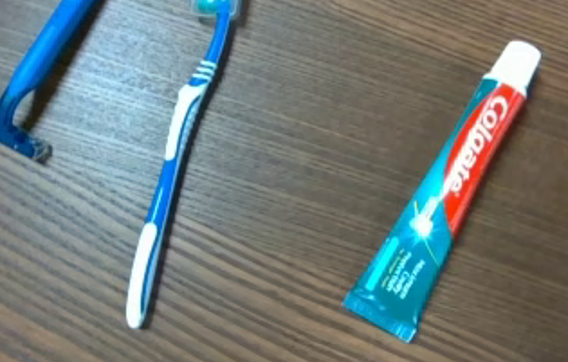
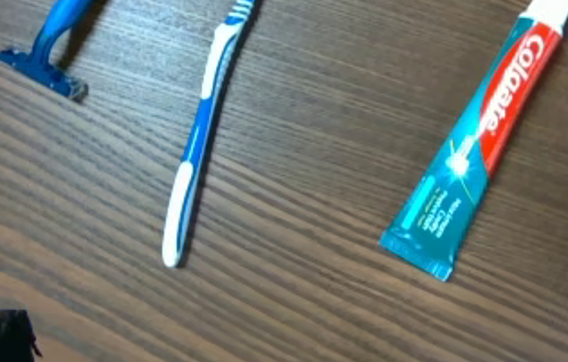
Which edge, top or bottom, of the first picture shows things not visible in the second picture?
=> top
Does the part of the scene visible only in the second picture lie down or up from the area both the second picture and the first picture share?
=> down
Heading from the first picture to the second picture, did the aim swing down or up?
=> down
